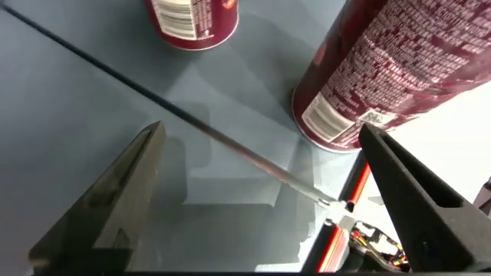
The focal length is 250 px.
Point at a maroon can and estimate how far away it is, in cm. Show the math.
Location: (195, 22)
Opposite edges: (156, 25), (236, 25)
Size in the image = 236 - 156 = 80 px
Real size ≈ 5.9 cm
Distance = focal length × real size / size in the image = 250 × 5.9 / 80 = 18.4 cm
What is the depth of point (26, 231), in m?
0.149
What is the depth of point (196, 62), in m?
0.191
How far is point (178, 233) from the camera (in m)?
0.155
